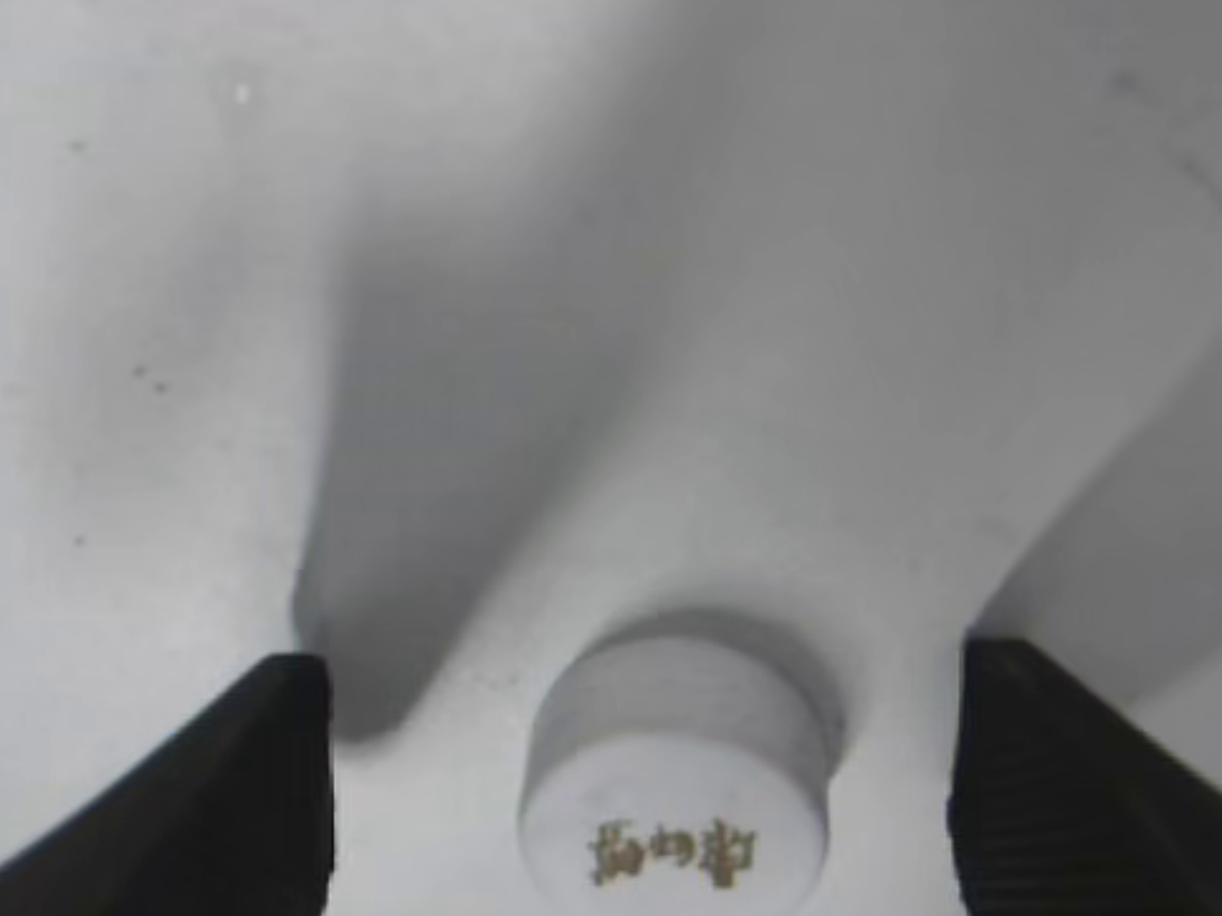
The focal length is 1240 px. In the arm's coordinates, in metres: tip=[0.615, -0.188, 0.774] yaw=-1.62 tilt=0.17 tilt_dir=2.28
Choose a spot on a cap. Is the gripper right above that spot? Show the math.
Cap: at (679, 783)
Going straight down, the gripper lands at: (651, 743)
Gap right in the image ≈ 0.004 m
Gap up in the image ≈ 0.005 m (as if seen from straight overhead; perspective puts the point's pixel below the landing spot)
Image right, in the arm's axes = (cos(yaw), sin(yaw)) = (cos(-1.62), sin(-1.62)) = (-0.049, -0.999)
Image up, in the arm's axes = (-sin(yaw), cos(yaw)) = (0.999, -0.049)
Move = gap right * image right + gap up * image up = 0.004 * (-0.049, -0.999) + 0.005 * (0.999, -0.049) = (0.005, -0.004) m
New position = tip + move = (0.615, -0.188) + (0.005, -0.004) = (0.620, -0.192) m
Length of the move = sqrt(0.005^2 + (-0.004)^2) = 0.006 m
Lined up (within 0.02 m)? 0.006 < 0.02, so yes
